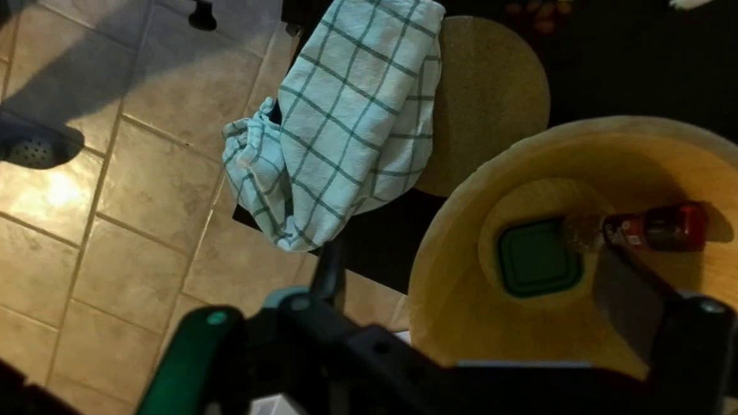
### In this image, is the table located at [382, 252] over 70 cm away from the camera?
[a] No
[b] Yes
a

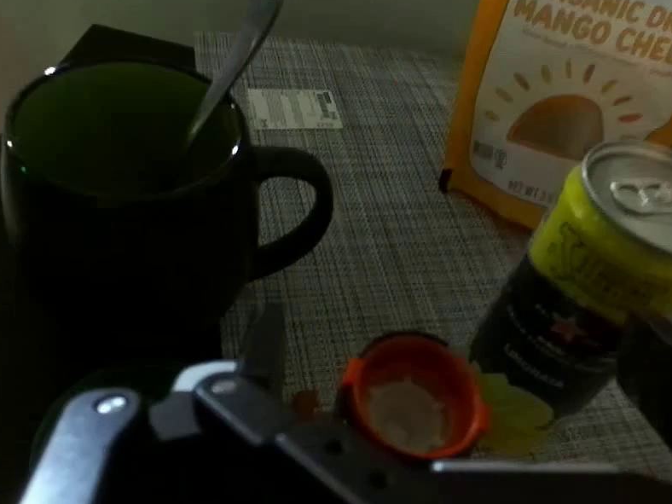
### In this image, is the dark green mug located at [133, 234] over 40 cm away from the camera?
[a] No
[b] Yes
a

